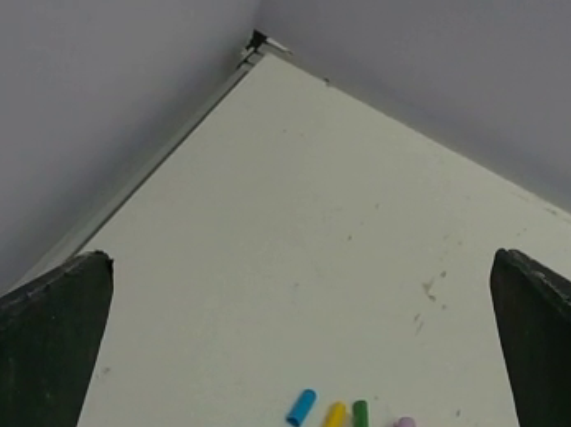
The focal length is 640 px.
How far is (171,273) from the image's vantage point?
58.3 cm

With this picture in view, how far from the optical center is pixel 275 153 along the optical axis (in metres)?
0.715

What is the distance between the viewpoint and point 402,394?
56.9cm

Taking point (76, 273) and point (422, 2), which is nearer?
point (76, 273)

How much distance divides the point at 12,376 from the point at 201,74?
2.270 feet

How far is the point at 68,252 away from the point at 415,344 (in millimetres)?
325

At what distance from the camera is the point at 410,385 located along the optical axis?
22.72 inches

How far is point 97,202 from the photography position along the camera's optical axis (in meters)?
0.631

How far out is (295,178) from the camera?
0.702 metres

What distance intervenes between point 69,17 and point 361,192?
37.4 centimetres

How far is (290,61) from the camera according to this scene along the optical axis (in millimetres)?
857

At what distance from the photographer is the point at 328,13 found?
80.5 centimetres

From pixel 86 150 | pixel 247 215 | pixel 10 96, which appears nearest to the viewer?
pixel 10 96

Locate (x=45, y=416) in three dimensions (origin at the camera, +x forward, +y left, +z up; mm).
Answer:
(119, 41, -35)

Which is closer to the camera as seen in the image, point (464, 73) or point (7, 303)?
point (7, 303)

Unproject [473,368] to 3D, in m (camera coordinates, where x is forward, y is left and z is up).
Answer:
(0.605, -0.178, -0.146)

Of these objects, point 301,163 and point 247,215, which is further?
point 301,163

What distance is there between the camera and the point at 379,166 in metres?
0.753

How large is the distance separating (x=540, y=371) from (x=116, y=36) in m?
0.473

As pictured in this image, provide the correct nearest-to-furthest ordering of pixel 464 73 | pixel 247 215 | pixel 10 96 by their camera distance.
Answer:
pixel 10 96, pixel 247 215, pixel 464 73

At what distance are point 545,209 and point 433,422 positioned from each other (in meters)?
0.359

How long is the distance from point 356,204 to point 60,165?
0.305 metres

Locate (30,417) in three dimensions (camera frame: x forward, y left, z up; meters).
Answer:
(0.113, 0.042, -0.033)
